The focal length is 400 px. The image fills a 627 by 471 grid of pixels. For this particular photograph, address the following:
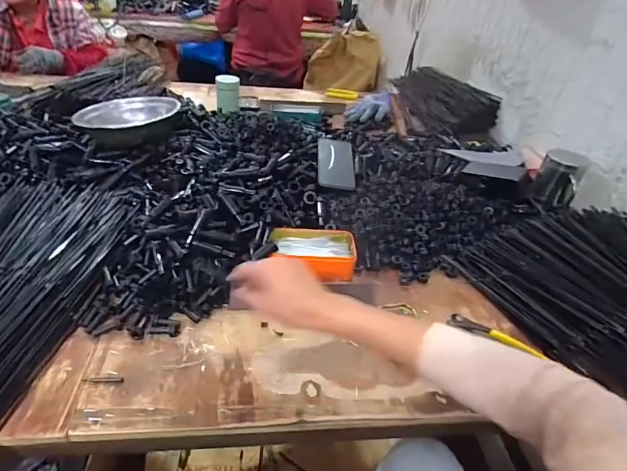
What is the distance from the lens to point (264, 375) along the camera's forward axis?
511 millimetres

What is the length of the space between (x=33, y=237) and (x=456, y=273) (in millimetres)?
692

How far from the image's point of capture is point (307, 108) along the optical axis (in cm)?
113.9

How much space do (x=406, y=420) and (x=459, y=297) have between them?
234 mm

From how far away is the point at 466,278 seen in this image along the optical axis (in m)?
0.681

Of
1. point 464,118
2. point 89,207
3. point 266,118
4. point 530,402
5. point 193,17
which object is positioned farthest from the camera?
point 193,17

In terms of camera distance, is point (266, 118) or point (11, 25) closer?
point (266, 118)

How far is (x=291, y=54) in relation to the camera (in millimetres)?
1726

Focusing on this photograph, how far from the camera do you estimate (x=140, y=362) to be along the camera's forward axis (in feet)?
1.649

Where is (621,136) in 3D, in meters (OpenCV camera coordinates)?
(0.564, -0.181, 0.762)

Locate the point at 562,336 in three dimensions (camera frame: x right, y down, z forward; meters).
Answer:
(0.349, 0.142, 0.580)

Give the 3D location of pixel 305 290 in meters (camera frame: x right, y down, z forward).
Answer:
(-0.011, 0.065, 0.469)

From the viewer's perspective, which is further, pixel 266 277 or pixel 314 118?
pixel 314 118

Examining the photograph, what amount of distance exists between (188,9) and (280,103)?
1.317m

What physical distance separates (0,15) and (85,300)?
1.205m

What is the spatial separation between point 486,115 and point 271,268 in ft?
2.896

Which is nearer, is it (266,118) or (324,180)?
(324,180)

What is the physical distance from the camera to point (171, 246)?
0.610m

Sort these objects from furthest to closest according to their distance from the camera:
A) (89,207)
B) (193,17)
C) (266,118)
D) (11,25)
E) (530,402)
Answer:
(193,17)
(11,25)
(266,118)
(89,207)
(530,402)

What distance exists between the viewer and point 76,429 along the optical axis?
0.434 m

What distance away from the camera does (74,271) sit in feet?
1.846

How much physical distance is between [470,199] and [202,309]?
545mm

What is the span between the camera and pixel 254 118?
893 millimetres
